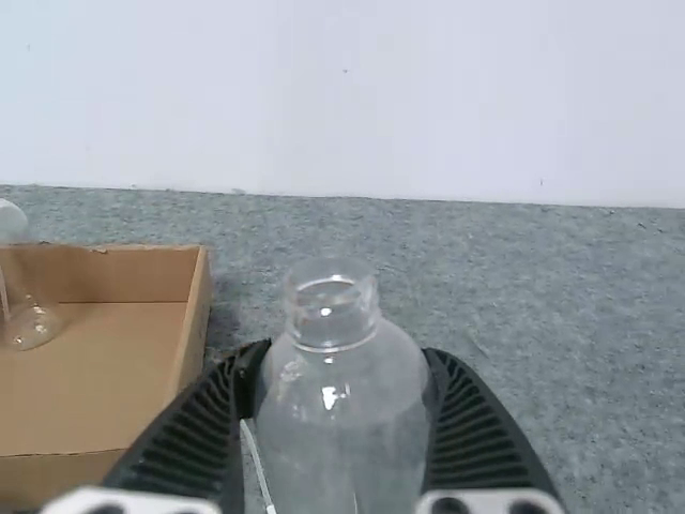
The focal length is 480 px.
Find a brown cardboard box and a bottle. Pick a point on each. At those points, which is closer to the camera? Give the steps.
Brown cardboard box: at (81, 393), depth ≈ 28.3 cm
Bottle: at (346, 396), depth ≈ 10.4 cm
Compare the depths: 10.4 < 28.3
Closer: bottle
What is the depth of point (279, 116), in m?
0.43
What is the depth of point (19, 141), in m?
0.44
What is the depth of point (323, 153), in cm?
44.8
